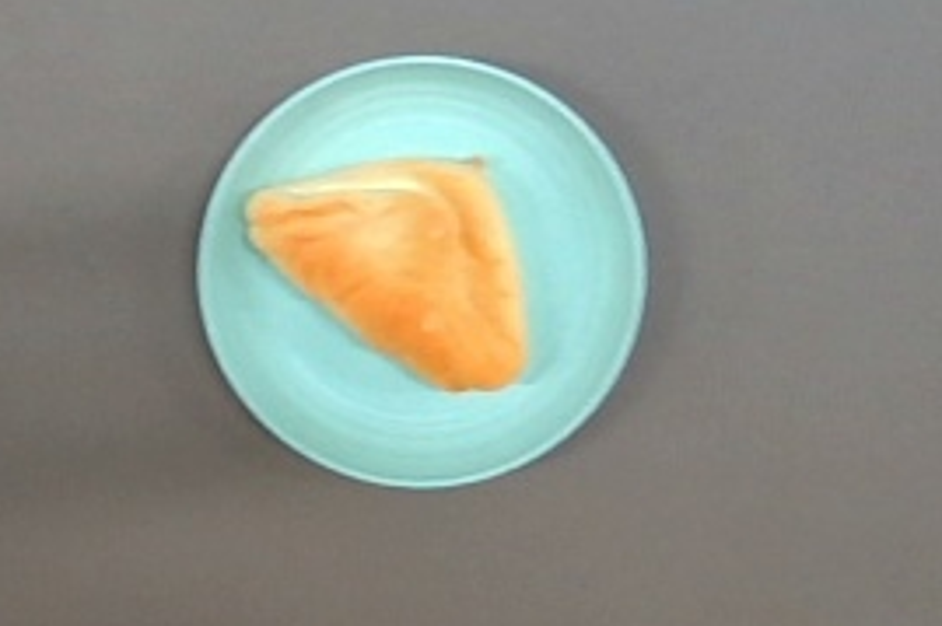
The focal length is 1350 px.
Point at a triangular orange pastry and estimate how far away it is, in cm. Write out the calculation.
Location: (397, 243)
Edge pixels: (303, 288), (519, 267)
Apparent span = sqrt((519 - 303)^2 + (288 - 267)^2) = 217 px
Physical span: about 9.5 cm
Depth = focal length * physical span / apparent span = 1350 * 9.5 / 217 = 59.1 cm
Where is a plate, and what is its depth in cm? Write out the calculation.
Location: (316, 389)
Edge pixels: (197, 272), (646, 272)
Apparent span = 646 - 197 = 449 px
Physical span: about 20.1 cm
Depth = focal length * physical span / apparent span = 1350 * 20.1 / 449 = 60.4 cm
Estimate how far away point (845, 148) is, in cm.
60.5
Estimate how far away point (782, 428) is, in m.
0.639
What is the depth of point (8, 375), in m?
0.647
